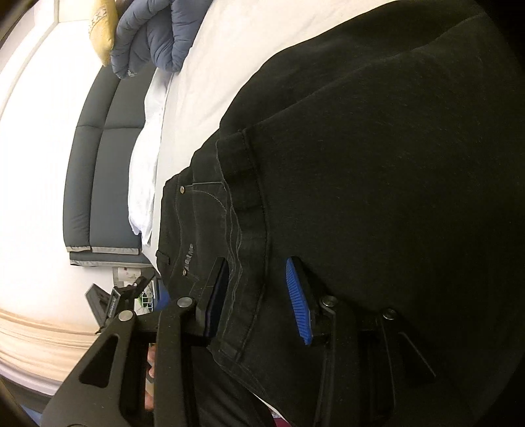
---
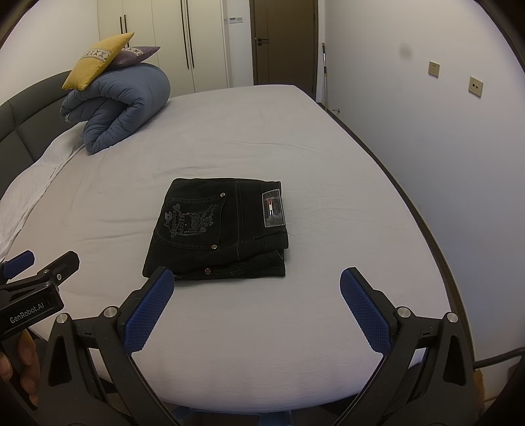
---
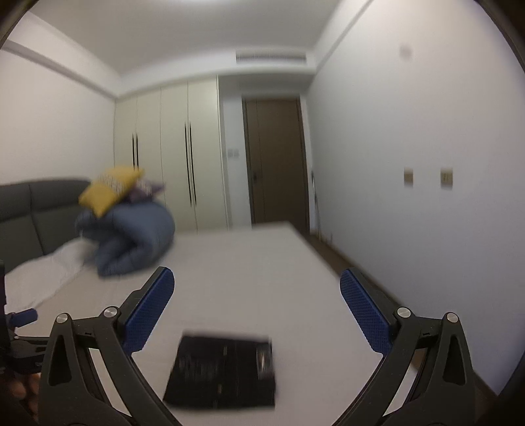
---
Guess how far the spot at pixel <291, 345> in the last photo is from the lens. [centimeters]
Its depth is about 69.9 cm.
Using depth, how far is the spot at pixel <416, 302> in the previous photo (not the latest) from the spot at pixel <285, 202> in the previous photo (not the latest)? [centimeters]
Approximately 53.6 cm.
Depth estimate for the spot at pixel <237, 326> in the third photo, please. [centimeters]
About 85.3 cm from the camera.
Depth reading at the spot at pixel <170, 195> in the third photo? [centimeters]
Roughly 283.9 cm.
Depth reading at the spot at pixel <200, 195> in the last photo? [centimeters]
I'd estimate 296.1 cm.
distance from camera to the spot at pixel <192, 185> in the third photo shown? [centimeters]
Looks like 290.0 cm.
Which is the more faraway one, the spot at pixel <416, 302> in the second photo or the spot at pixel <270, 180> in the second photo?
Looks like the spot at pixel <270, 180> in the second photo.
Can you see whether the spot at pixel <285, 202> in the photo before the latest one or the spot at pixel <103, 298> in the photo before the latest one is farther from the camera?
Farther: the spot at pixel <285, 202> in the photo before the latest one
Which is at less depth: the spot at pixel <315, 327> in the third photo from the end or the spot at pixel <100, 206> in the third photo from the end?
The spot at pixel <315, 327> in the third photo from the end is closest.
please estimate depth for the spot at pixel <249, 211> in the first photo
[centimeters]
Its depth is about 13.9 cm.
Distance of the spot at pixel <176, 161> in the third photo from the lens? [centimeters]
The camera is 278.9 cm from the spot at pixel <176, 161> in the third photo.
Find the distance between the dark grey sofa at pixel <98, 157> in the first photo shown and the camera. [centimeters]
About 111.8 cm from the camera.
